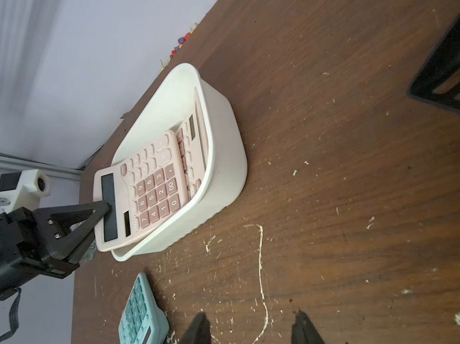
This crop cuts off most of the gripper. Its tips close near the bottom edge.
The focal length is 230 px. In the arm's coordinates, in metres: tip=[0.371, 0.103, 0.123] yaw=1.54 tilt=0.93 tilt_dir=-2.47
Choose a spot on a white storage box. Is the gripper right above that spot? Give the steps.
White storage box: at (169, 106)
Where the gripper would land: (348, 289)
Error right in the image ≈ -0.193 m
Error up in the image ≈ 0.194 m
Image right, in the arm's axes = (cos(yaw), sin(yaw)) = (cos(1.54), sin(1.54)) = (0.031, 1.000)
Image up, in the arm's axes = (-sin(yaw), cos(yaw)) = (-1.000, 0.031)
Move = error right × image right + error up × image up = -0.193 × (0.031, 1.000) + 0.194 × (-1.000, 0.031) = (-0.200, -0.187) m
Goal = tip + move = (0.371, 0.103) + (-0.200, -0.187) = (0.171, -0.084) m
Length of the move = √((-0.200)² + (-0.187)²) = 0.274 m
Lined up (within 0.02 m)? 0.274 ≥ 0.02, so no
